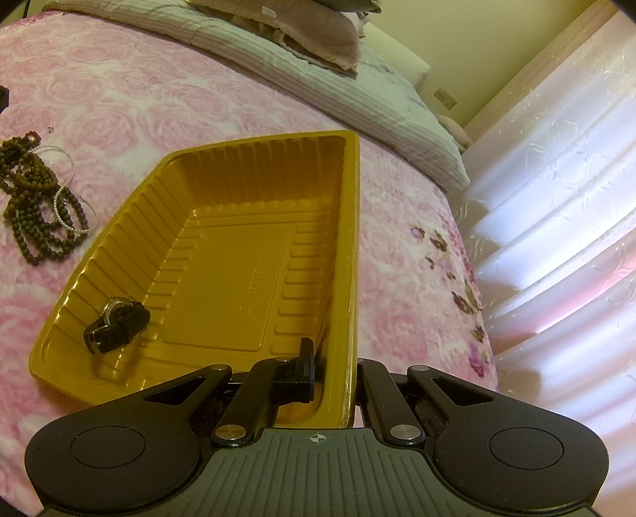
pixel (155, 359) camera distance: 17.2 cm
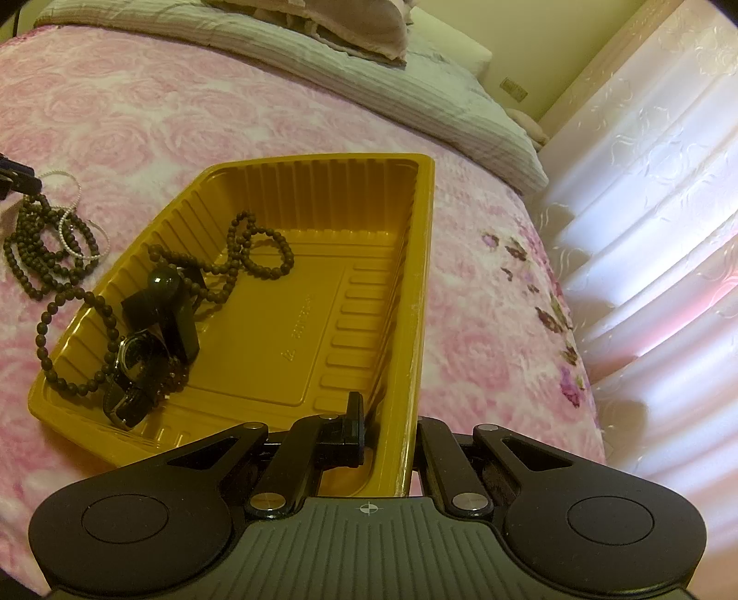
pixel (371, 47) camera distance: 56.2 cm
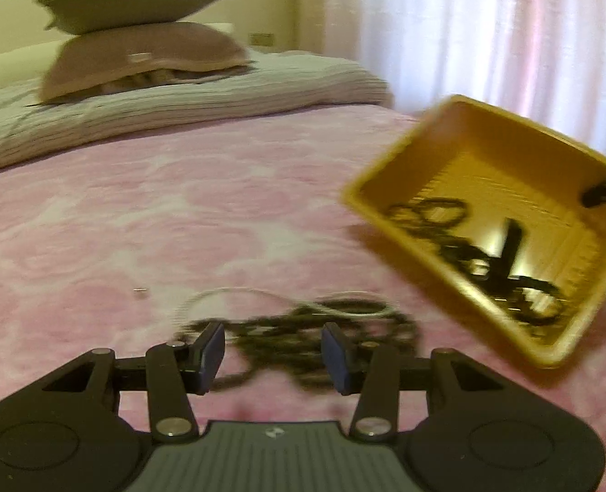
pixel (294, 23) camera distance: 194.4 cm
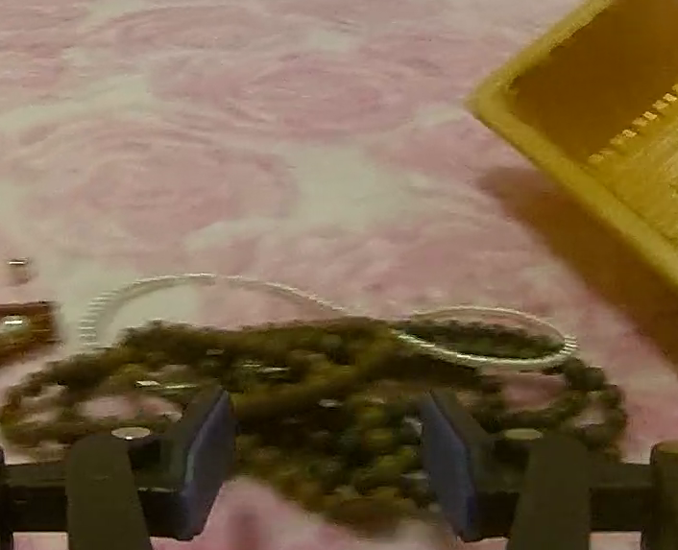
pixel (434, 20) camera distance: 51.7 cm
